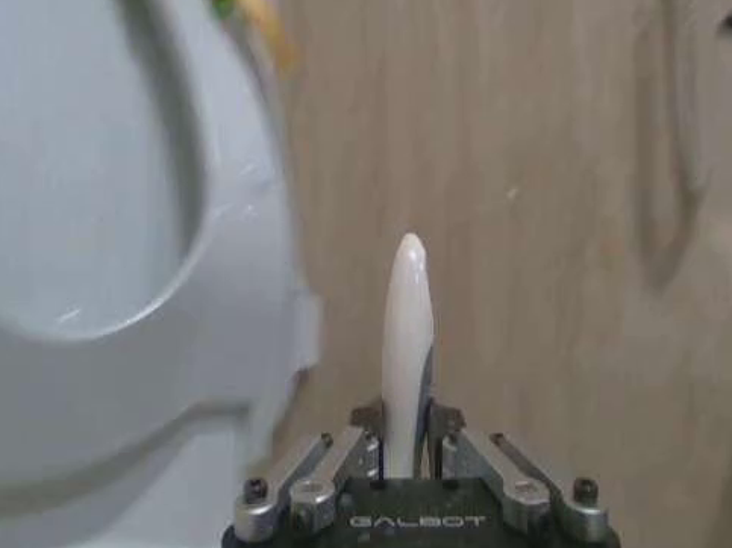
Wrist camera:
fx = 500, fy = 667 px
The camera's distance to point (450, 256) comes out to seventy-one centimetres.
In the real scene, point (71, 242) and point (450, 256) are separated by forty-eight centimetres, point to point.
As far as I can tell, point (120, 421) is thirty-three centimetres from the camera.
Point (170, 467) and point (719, 482) are fifty-four centimetres apart.
In this image, the depth of point (170, 467) is roughly thirty-seven centimetres.
Looking through the camera, point (719, 482) is about fifty centimetres away.
Of the pair point (258, 515) and point (71, 242), the one farther out is point (71, 242).
